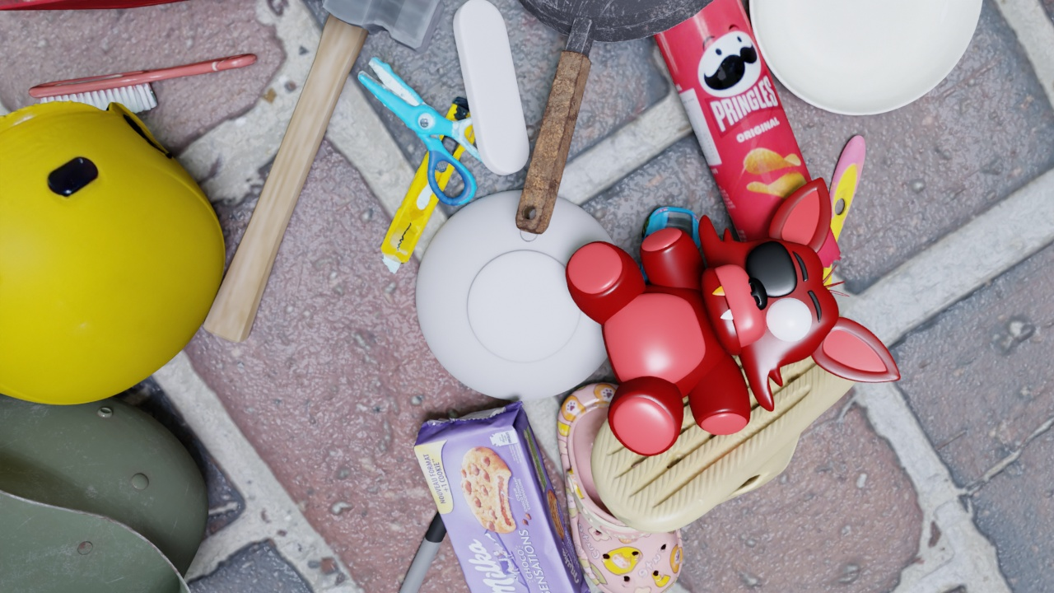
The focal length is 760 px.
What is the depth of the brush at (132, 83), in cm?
58.9
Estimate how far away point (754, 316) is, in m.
0.48
